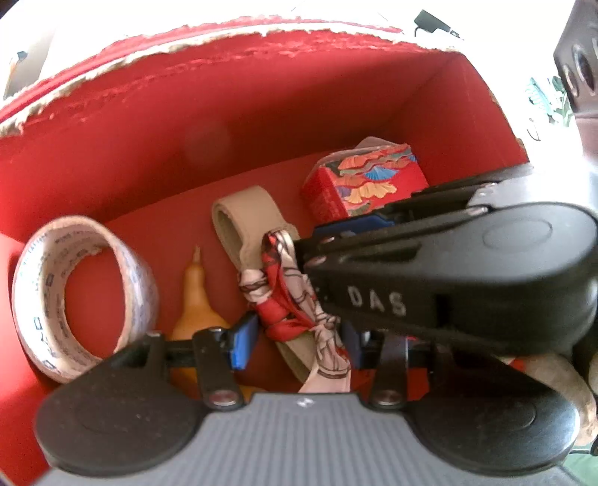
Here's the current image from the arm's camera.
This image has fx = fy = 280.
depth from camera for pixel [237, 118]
13.3 cm

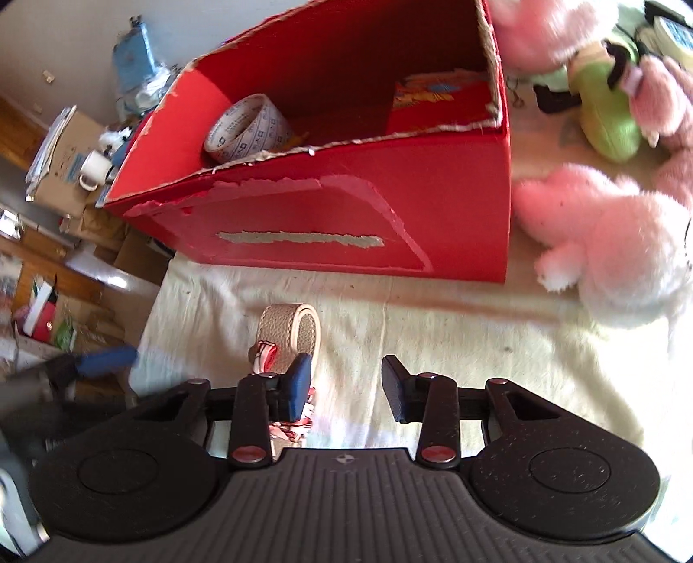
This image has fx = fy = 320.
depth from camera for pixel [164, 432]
5.6 cm

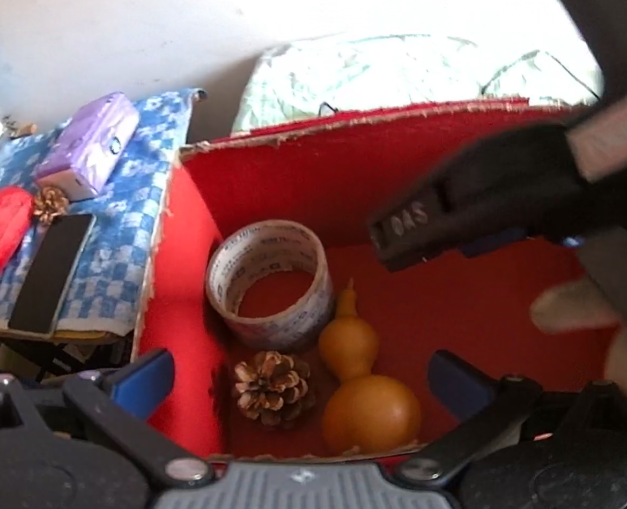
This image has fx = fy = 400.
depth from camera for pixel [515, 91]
44.0 cm

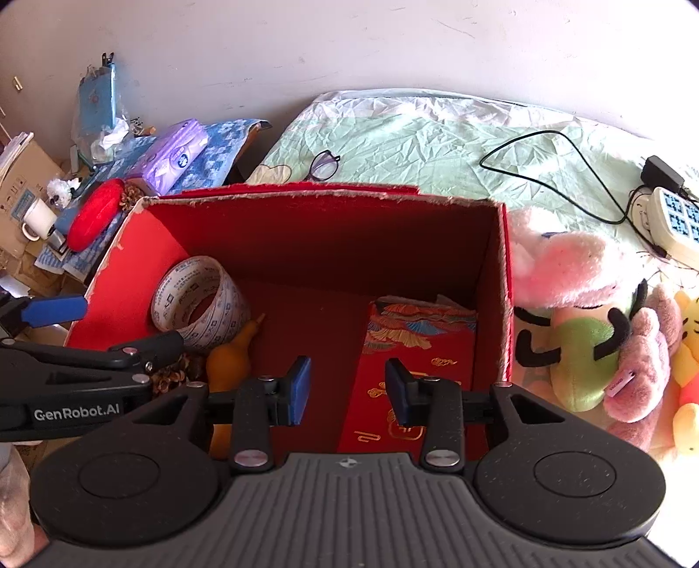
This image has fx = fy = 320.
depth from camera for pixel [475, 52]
39.2 cm

